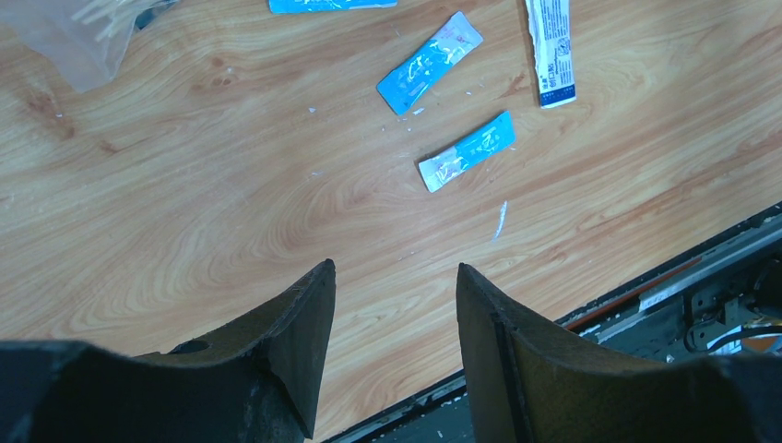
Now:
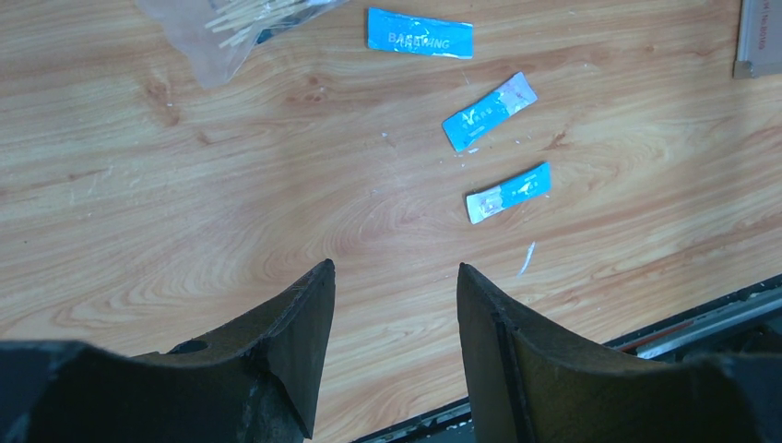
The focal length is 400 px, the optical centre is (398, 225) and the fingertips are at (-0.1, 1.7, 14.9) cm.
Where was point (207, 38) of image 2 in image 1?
[76, 33]
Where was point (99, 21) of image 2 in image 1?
out of view
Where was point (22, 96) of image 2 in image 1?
out of view
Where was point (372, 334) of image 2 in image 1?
[342, 324]
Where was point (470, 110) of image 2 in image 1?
[407, 65]
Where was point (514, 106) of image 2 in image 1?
[456, 53]
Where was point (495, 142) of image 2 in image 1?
[442, 97]
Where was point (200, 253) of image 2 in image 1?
[136, 269]
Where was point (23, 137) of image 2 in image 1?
out of view
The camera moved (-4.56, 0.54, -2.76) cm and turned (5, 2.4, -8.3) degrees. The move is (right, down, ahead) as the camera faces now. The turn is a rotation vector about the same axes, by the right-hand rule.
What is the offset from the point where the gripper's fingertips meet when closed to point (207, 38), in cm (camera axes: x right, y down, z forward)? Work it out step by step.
Same point in image 1: (76, 33)
Lens distortion: small
Without the rotation = (76, 33) rotated by (-5, -2.4, 8.3) degrees = (91, 24)
Parallax in x = 91 - 207 = -116 px
Pixels from centre = 91 - 398 = -307 px
Depth = (focal length * move right - pixels from centre * move ahead) / parallax = (400 * (-4.56) - (-307) * (-2.76)) / (-116) = (-1824 - 847.32) / (-116) = -2671.32 / (-116) = 23.0 cm
Right of the camera: about -11.1 cm
Down from the camera: about -10.9 cm
Offset = (right, down, depth) - fingertips = (-11.1, -10.9, 23.0) - (-0.1, 1.7, 14.9) = (-11.0, -12.6, 8.1) cm
If I closed now, would that point be between the fingertips? no
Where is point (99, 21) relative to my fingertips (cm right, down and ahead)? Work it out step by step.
Same point in image 1: out of view, so can't triangulate
Depth: about 22.0 cm
Right of the camera: about -16.7 cm
Down from the camera: about -11.4 cm
Offset = (right, down, depth) - fingertips = (-16.7, -11.4, 22.0) - (-0.1, 1.7, 14.9) = (-16.6, -13.1, 7.1) cm
If I closed now, would that point be between the fingertips? no
